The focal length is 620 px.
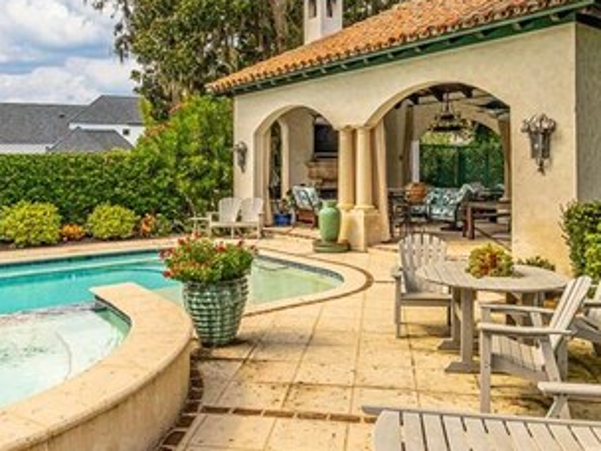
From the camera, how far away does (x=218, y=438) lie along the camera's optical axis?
426 cm

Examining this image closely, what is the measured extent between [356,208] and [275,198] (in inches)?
224

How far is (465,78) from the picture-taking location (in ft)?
35.6

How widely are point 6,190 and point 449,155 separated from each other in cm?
1644

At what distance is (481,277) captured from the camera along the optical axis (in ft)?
19.0

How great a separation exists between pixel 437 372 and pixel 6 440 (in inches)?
148

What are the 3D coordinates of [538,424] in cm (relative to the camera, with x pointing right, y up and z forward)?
(133, -110, 348)

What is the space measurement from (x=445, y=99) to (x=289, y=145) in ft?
15.4

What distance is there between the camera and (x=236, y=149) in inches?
667

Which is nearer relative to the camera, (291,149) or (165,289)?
(165,289)

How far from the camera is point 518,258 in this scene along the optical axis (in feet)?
32.8

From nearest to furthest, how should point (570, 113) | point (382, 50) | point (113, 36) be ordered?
point (570, 113), point (382, 50), point (113, 36)

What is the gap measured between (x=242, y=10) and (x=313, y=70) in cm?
803

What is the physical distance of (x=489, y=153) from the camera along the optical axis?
79.6 feet

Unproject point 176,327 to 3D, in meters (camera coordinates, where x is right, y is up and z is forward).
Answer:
(-1.02, -0.84, 5.18)

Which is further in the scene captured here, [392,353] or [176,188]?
[176,188]

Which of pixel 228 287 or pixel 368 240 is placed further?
pixel 368 240

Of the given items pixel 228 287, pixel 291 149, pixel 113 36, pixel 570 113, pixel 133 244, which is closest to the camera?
pixel 228 287

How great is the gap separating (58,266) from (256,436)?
9.76 metres

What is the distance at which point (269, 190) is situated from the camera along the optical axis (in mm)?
18182

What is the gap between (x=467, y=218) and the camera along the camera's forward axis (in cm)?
1398

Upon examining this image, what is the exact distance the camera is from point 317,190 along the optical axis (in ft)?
57.4

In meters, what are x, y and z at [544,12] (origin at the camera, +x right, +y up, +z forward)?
(3.60, 3.14, 9.05)
